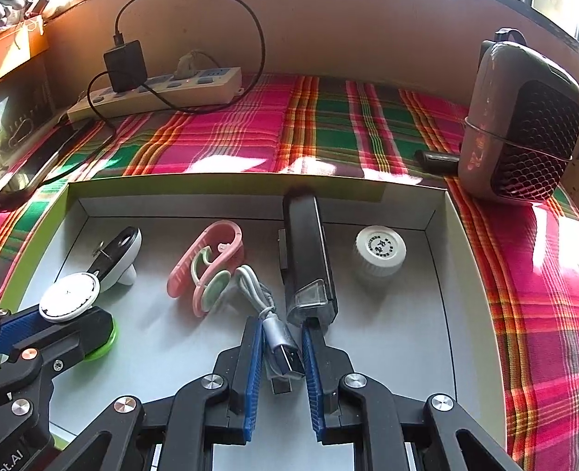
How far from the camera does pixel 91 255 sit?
15.2 centimetres

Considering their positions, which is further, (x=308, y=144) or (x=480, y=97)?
(x=308, y=144)

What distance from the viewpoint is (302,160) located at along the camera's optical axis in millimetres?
213

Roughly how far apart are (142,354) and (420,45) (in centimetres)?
45.3

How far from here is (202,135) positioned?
0.808 feet

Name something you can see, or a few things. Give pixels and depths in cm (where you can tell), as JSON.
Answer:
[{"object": "power strip", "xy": [162, 89], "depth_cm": 28.5}, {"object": "black flashlight", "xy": [309, 254], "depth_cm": 12.3}, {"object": "pink clip", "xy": [206, 264], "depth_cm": 13.5}, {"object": "mesh-fronted speaker", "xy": [522, 124]}, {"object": "white ribbed cap", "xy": [380, 252], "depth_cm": 13.3}, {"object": "grey cable", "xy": [276, 338]}]

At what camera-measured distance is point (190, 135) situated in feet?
0.811

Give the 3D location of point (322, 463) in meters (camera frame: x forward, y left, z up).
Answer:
(0.088, -0.015, -0.092)

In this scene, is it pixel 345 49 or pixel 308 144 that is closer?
pixel 308 144

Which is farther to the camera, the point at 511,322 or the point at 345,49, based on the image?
the point at 345,49

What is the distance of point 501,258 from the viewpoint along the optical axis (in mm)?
159

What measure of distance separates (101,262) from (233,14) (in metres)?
0.371

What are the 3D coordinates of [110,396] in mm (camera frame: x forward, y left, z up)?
(100, 85, -76)

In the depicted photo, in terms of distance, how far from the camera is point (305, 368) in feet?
0.323

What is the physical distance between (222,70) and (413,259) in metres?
0.321

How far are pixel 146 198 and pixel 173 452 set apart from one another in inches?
5.80

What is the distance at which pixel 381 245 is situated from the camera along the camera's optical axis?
13.6cm

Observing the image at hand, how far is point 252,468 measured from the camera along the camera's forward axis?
0.086 meters
